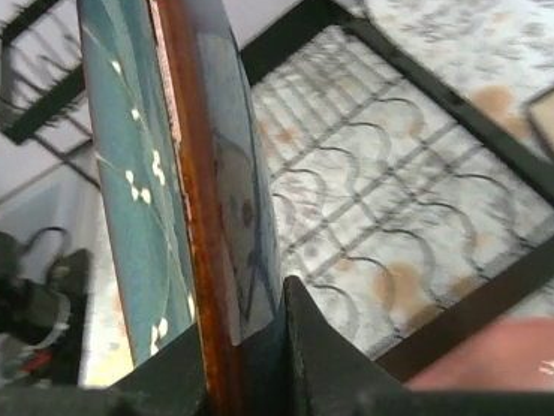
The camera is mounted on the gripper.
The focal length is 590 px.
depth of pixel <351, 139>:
22 inches
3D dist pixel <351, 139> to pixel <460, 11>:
7 inches
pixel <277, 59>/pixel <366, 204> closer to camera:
pixel <366, 204>
